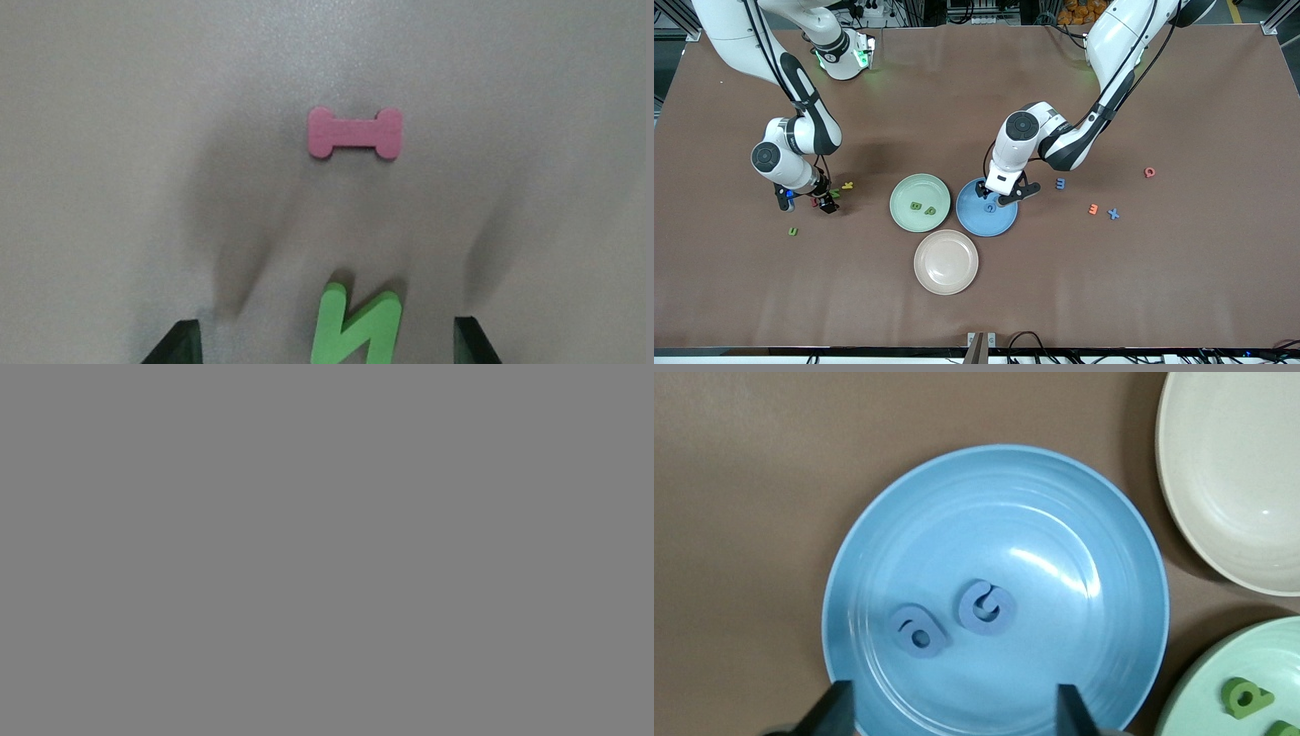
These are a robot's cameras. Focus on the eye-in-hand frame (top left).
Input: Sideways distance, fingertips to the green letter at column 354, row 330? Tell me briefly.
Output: Measured left/right from the fingertips, the green letter at column 354, row 330 sits 1.0 cm right.
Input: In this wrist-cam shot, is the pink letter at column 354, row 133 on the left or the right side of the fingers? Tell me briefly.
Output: To reach the pink letter at column 354, row 133, the hand has to go right.
